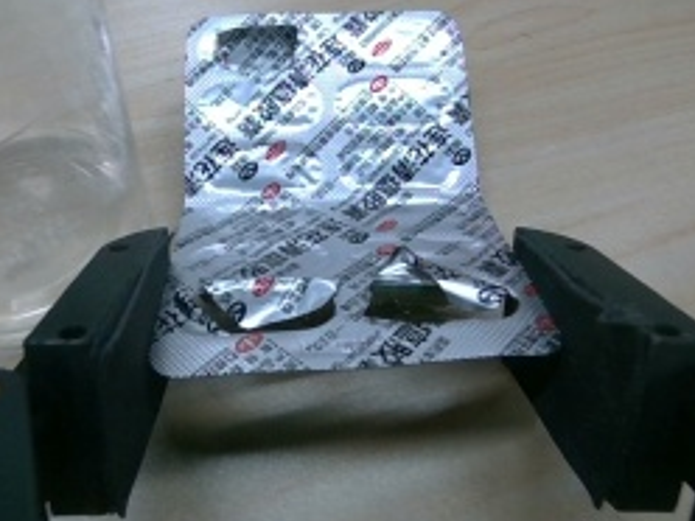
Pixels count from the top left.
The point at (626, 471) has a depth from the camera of 2.8 inches.
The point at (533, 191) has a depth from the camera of 5.1 inches.
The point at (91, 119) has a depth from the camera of 5.1 inches.
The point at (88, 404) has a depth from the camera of 2.5 inches.
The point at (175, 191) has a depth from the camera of 4.9 inches.
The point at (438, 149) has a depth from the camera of 4.0 inches.
